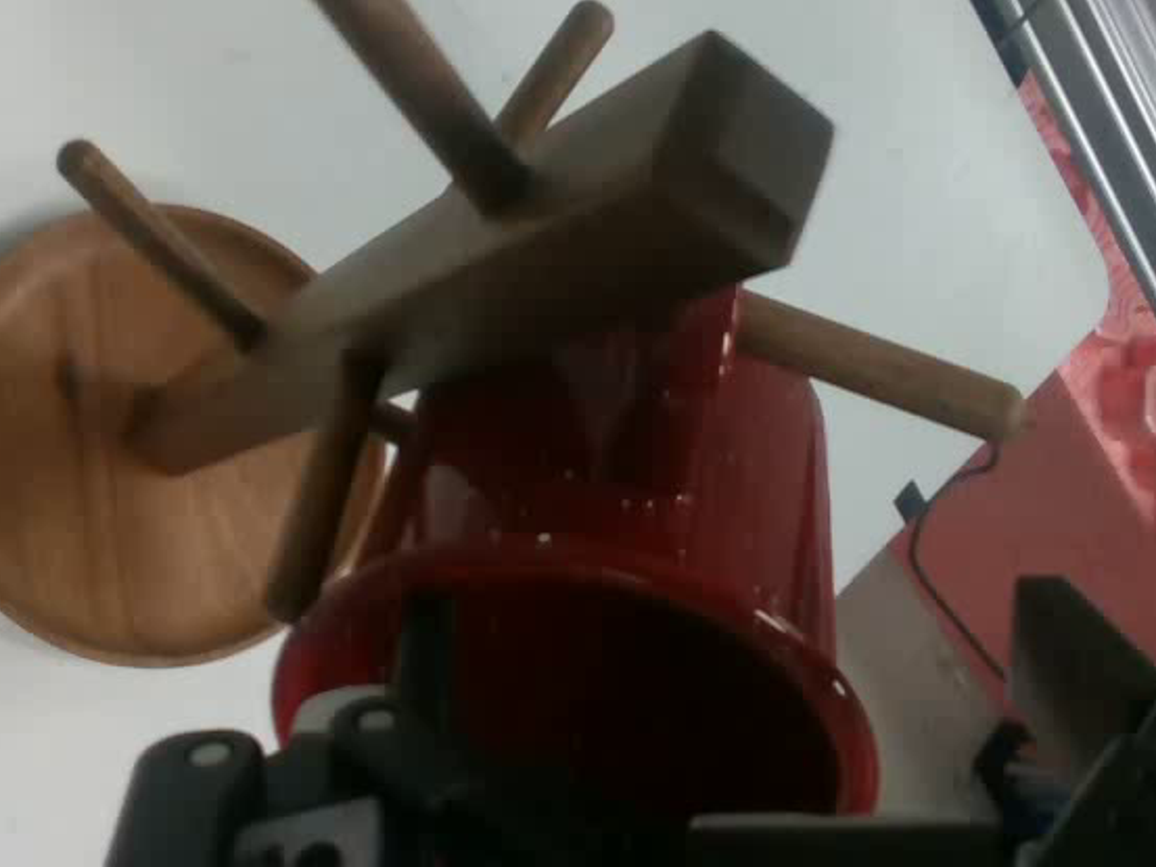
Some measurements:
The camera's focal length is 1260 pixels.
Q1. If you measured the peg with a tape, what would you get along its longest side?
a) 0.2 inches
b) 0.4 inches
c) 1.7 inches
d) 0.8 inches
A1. c) 1.7 inches

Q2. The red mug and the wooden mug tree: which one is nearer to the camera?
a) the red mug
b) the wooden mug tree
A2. b) the wooden mug tree

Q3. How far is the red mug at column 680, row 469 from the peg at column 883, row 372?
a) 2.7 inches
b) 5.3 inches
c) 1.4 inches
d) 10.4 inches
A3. c) 1.4 inches

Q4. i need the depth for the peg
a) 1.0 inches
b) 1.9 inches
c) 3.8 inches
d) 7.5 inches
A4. d) 7.5 inches

